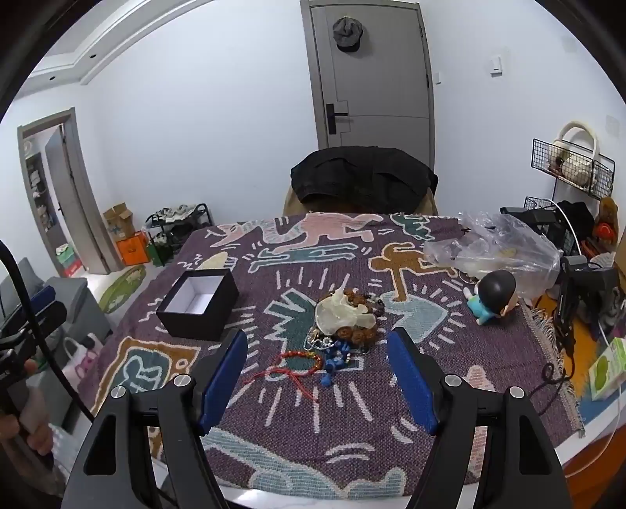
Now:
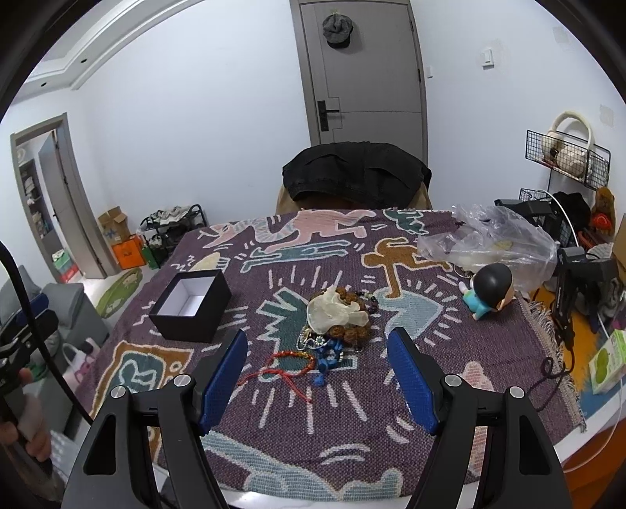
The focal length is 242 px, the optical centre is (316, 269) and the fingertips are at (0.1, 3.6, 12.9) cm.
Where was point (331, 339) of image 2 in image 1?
[338, 340]
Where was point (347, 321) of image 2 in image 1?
[355, 323]
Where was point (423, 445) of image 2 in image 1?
[426, 445]
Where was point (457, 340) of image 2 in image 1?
[461, 344]
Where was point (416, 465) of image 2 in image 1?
[419, 465]
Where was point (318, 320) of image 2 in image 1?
[326, 321]
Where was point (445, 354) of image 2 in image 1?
[449, 357]
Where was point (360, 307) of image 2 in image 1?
[368, 310]
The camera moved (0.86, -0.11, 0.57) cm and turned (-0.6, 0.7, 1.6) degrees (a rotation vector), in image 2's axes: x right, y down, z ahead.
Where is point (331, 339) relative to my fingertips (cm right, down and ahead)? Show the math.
Same point in image 1: (338, 340)
Lens distortion: small
Corrected for the turn = (338, 340) rotated by (0.6, -0.7, -1.6) degrees = (337, 337)
Disparity in x = 337 - 331 = 6 px, too small to triangulate
Depth by eye ≈ 30.4 cm
Right of the camera ≈ 1.9 cm
Down from the camera ≈ 9.0 cm
From the fingertips = (right, down, depth) - fingertips = (1.9, 9.0, 30.4) - (0.1, 3.6, 12.9) = (1.8, 5.4, 17.5) cm
Between the fingers? no
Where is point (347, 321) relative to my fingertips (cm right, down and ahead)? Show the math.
Same point in image 1: (355, 323)
Lens distortion: small
Corrected for the turn = (355, 323) rotated by (0.6, -0.7, -1.6) degrees = (353, 319)
Disparity in x = 353 - 347 = 6 px, too small to triangulate
Depth by eye ≈ 28.7 cm
Right of the camera = (x - centre x) · depth / focal length = (347 - 316) · 28.7 / 242 = 3.7 cm
Down from the camera = (y - centre y) · depth / focal length = (321 - 269) · 28.7 / 242 = 6.2 cm
From the fingertips = (right, down, depth) - fingertips = (3.7, 6.2, 28.7) - (0.1, 3.6, 12.9) = (3.6, 2.6, 15.8) cm
Between the fingers? no
